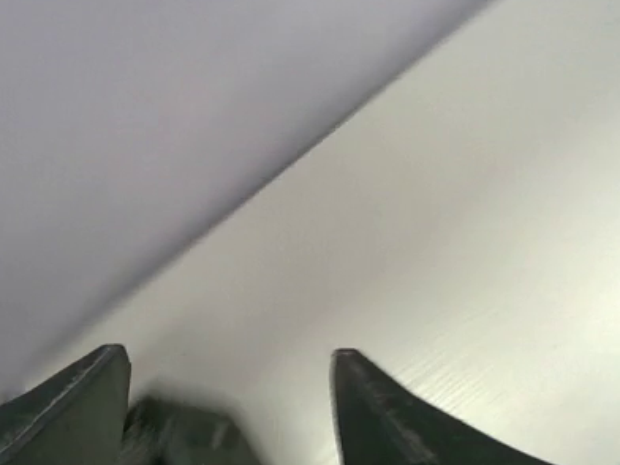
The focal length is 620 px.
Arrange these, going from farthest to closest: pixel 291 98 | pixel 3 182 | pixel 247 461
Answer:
pixel 291 98
pixel 247 461
pixel 3 182

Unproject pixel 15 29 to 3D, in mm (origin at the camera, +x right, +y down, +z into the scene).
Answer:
(-143, -99, 296)

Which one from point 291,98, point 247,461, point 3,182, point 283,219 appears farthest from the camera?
point 283,219

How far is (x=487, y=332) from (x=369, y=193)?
0.141 meters

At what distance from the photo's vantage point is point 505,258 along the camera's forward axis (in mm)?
452

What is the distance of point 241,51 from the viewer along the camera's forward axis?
1.338ft

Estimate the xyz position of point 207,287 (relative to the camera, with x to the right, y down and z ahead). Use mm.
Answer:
(-86, 46, 510)

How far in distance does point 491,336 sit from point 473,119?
16.9cm

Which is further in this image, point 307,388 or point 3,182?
point 307,388

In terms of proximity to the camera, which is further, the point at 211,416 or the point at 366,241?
the point at 366,241

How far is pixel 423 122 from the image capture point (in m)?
0.507

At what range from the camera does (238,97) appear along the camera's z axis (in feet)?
1.432

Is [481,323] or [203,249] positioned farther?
[203,249]

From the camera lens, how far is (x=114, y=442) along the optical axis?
13.2cm

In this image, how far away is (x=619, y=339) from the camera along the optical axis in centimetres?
41.4

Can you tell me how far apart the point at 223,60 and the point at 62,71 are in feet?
0.360

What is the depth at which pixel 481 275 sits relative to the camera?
1.484 feet

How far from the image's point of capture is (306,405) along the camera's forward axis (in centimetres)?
45.3

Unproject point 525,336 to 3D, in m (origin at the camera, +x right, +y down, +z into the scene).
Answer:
(0.146, 0.071, 0.430)

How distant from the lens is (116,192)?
0.423 metres

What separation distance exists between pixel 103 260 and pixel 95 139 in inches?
4.79

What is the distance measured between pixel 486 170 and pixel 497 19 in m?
0.130

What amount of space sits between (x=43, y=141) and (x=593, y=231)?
1.194ft
